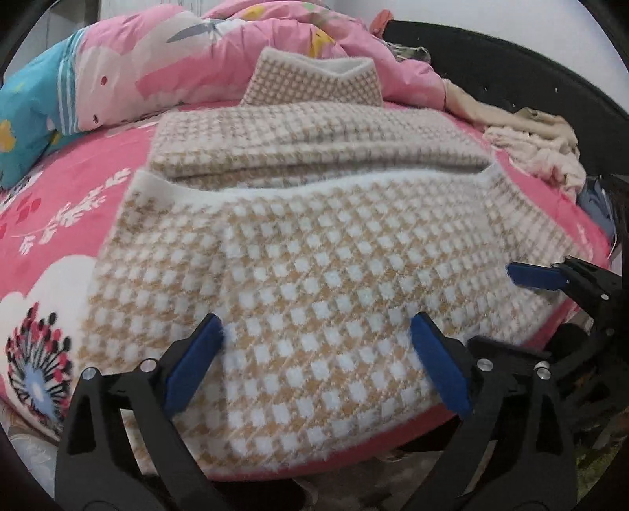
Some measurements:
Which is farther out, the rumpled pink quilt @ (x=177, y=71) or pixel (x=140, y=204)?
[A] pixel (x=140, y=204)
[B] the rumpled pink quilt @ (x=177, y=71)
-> [B]
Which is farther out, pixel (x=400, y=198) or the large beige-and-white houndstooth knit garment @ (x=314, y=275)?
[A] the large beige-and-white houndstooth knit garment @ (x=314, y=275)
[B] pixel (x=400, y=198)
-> [B]
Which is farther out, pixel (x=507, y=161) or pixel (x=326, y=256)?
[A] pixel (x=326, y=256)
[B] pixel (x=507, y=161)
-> [B]
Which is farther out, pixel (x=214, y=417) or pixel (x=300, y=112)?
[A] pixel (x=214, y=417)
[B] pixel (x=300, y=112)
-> [B]
